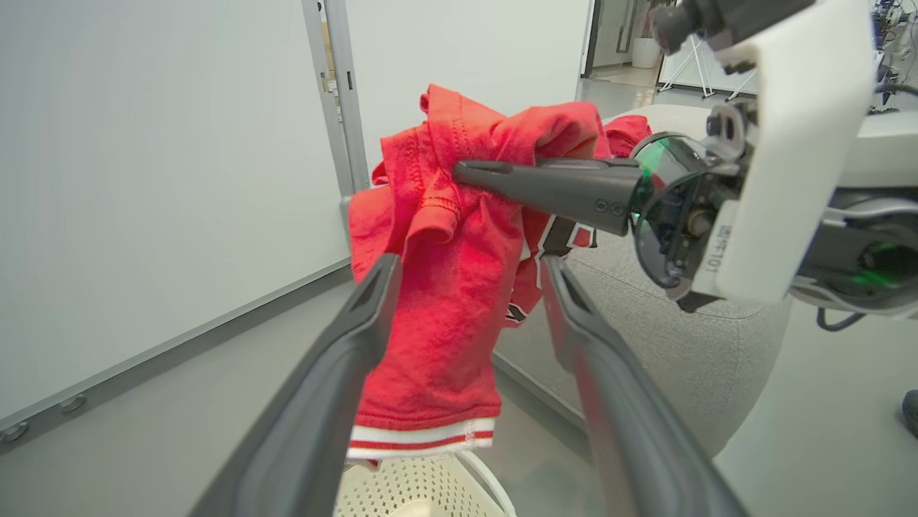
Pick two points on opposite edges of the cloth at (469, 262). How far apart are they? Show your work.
True size ≈ 17.9 cm
Edge pixels: (447, 451), (488, 109)
Apparent size = √((488 - 447)² + (451 - 109)²) = 344 px
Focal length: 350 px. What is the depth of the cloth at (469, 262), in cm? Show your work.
Distance from the camera = focal length · true size / apparent size = 350 · 17.9 / 344 = 18.2 cm
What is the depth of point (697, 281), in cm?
12.2
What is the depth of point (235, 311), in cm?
74.3
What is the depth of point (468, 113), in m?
0.178
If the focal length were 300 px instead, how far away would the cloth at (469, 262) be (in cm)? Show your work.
Distance from the camera = focal length · true size / apparent size = 300 · 17.9 / 344 = 15.6 cm
